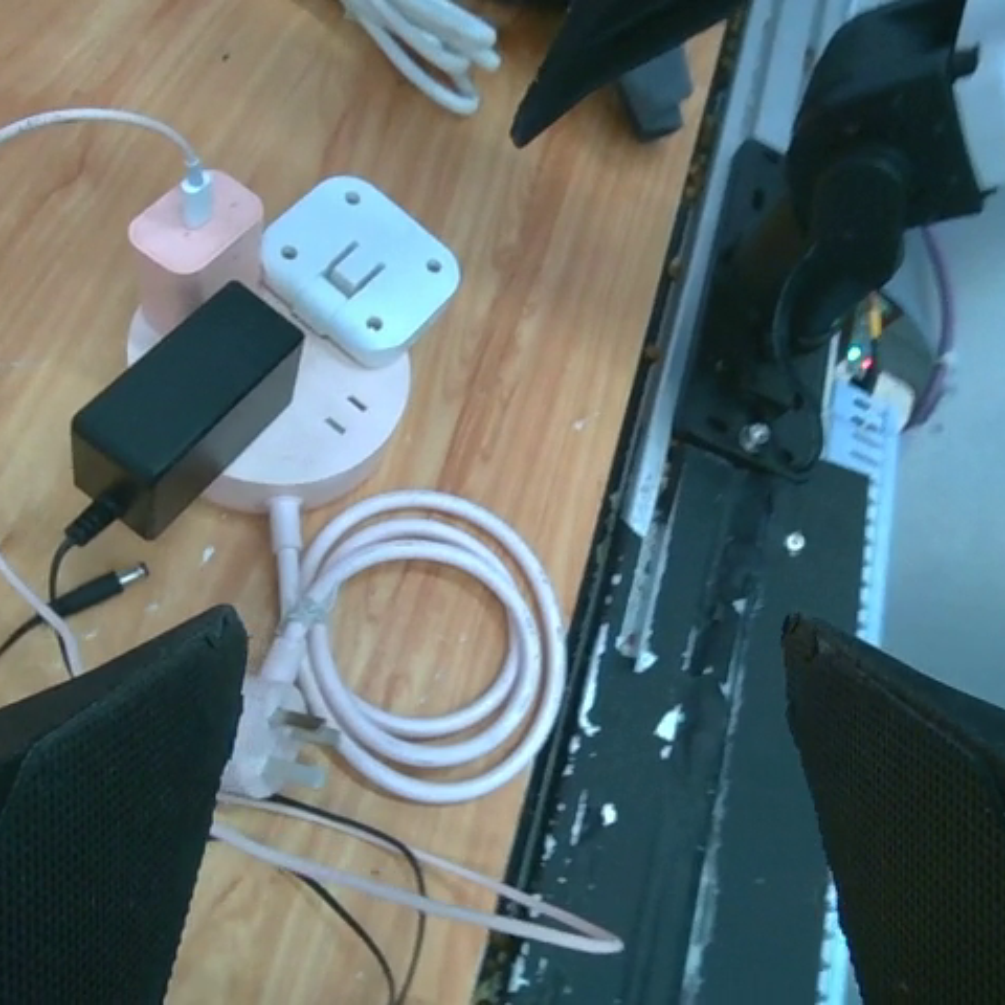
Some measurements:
**Question:** To grasp the black plug near 185,409, what opening width is needed?
**Answer:** approximately 0.043 metres

**Question:** Distance from camera: which is greater, the black plug near 185,409 or the white plug near 363,273?
**Answer:** the white plug

**Question:** Give the true size of the black plug near 185,409 along its longest axis.
**Answer:** approximately 0.080 metres

**Question:** Tell me how far it is between the white plug near 363,273 and the black plug near 185,409.
**Answer:** approximately 0.101 metres

